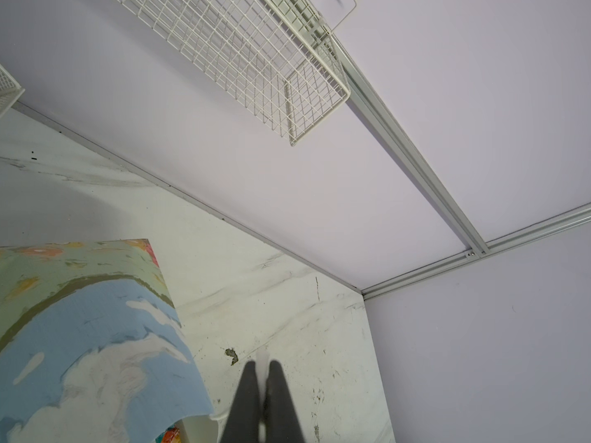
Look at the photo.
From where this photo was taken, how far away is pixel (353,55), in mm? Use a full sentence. Pixel (353,55) has a depth from the camera of 428 mm.
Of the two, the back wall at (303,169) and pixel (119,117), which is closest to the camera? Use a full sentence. Of the back wall at (303,169) and pixel (119,117), the shallower in depth is pixel (119,117).
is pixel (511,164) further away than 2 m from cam no
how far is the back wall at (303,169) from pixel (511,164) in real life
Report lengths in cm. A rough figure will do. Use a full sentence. A string stretched from pixel (511,164) to the back wall at (303,169) would measure 44 cm.
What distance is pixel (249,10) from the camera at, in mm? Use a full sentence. The distance from the camera to pixel (249,10) is 349 mm.
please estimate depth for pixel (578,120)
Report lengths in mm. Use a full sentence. From the viewpoint of this photo, pixel (578,120) is 571 mm away.
